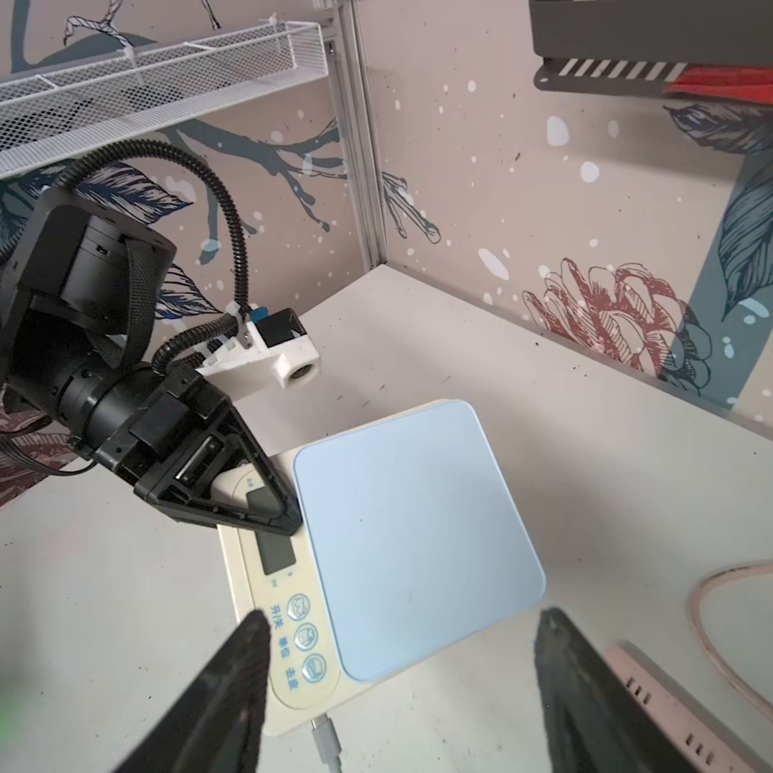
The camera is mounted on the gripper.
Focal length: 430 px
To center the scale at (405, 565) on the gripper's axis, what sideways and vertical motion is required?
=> Right by 0.1 cm and down by 10.2 cm.
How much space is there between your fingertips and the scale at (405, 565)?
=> 14.9 cm.
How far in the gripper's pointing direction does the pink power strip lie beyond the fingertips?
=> 10.5 cm.
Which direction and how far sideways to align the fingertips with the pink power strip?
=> Right by 19.2 cm.
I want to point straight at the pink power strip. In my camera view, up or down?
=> Down.
